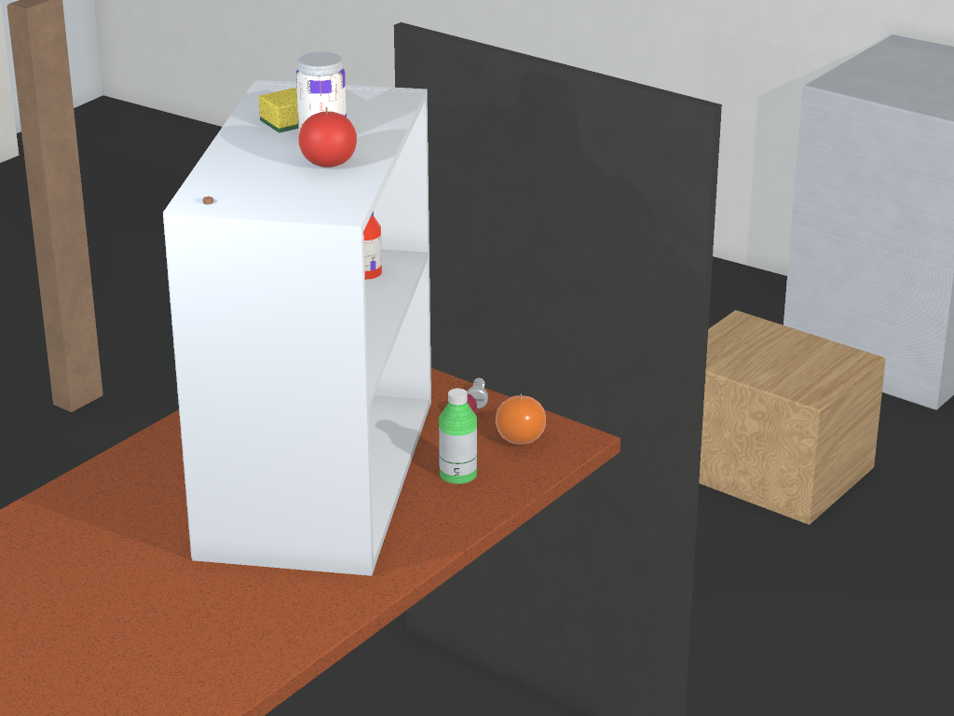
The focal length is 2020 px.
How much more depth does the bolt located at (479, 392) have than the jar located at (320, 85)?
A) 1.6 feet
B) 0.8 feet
A)
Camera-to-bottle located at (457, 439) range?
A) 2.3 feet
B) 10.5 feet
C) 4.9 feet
B)
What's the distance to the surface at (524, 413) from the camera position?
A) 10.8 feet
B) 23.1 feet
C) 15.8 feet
A)
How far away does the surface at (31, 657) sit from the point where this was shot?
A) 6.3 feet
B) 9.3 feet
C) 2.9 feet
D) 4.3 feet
B)
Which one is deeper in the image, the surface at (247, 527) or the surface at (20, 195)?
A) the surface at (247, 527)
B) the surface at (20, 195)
B)
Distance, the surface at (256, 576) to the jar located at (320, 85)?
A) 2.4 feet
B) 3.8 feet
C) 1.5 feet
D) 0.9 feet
A)
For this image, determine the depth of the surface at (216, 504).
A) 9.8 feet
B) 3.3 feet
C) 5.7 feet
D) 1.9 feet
A)
